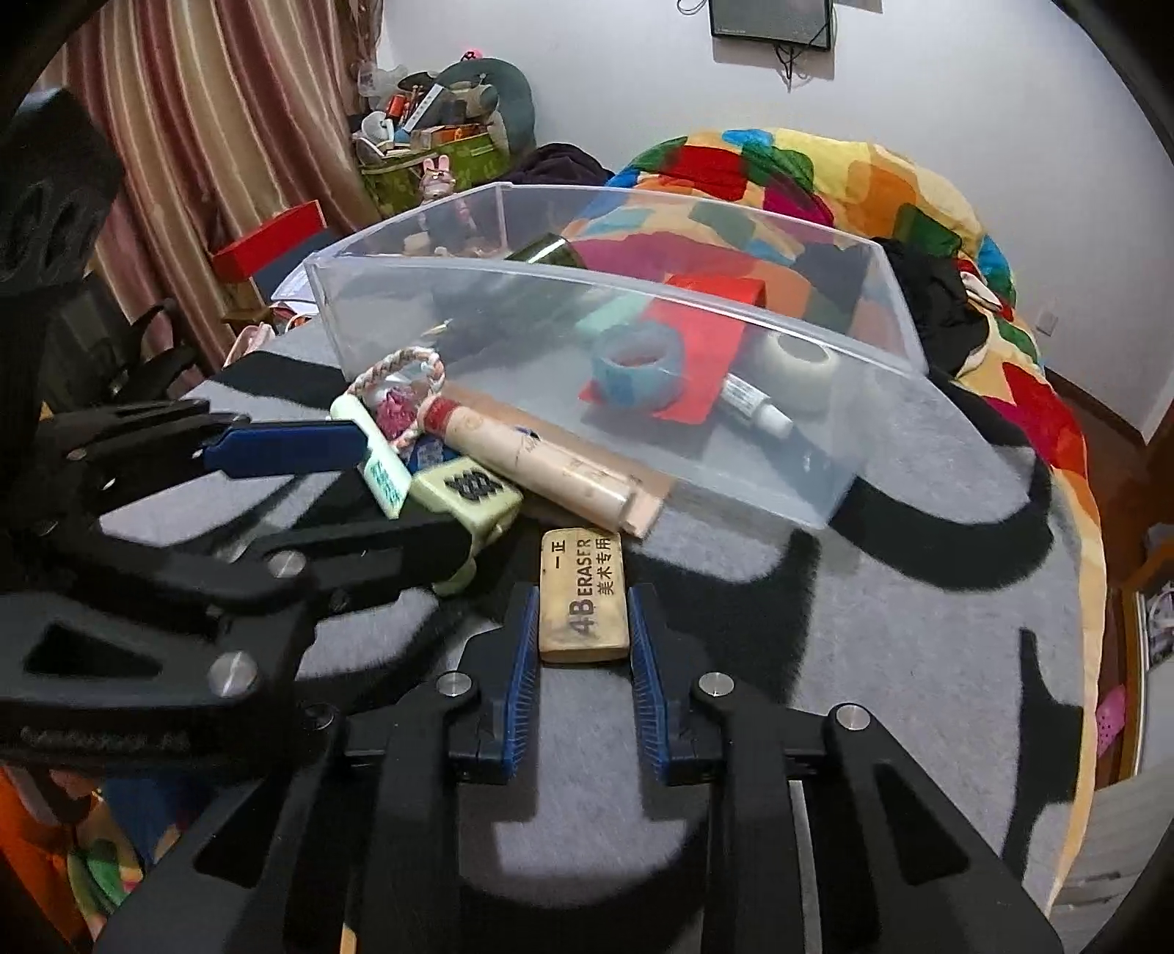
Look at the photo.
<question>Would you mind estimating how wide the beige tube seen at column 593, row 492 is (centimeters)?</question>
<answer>1.5 cm</answer>
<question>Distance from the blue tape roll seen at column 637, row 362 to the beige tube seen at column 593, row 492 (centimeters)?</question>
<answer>4.3 cm</answer>
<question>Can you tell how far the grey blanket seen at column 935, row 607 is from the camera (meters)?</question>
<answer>0.120 m</answer>
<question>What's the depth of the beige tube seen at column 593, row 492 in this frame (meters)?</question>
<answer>0.132 m</answer>
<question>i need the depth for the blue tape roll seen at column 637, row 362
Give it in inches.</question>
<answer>5.4 in</answer>
